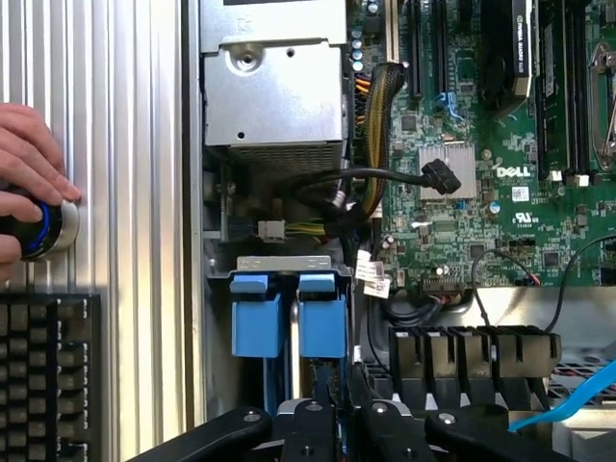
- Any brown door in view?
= nope
- How far does the spot at pixel (505,147) sit from the spot at pixel (116,201)? Answer in millimeters. Number only.
= 344
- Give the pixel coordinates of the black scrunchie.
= no black scrunchie in view
- What distance separates the spot at pixel (243,143) from the camera? Answer in millimeters. Number only.
= 171
